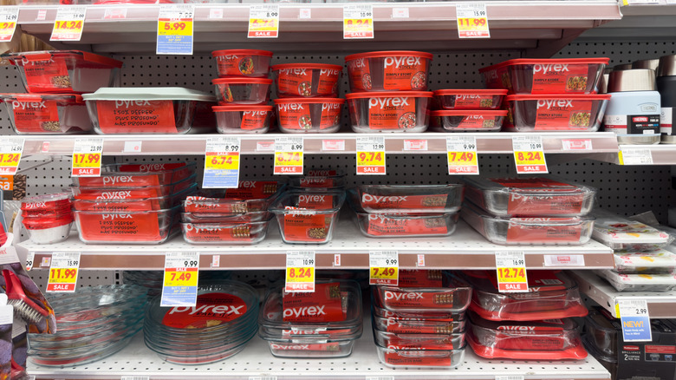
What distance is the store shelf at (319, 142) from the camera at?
974 mm.
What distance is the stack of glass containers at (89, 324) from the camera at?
1063 mm.
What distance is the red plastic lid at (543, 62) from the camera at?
1010 mm.
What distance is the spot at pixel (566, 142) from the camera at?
978 mm.
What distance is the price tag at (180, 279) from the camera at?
991 mm.
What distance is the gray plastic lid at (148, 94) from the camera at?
990 mm.
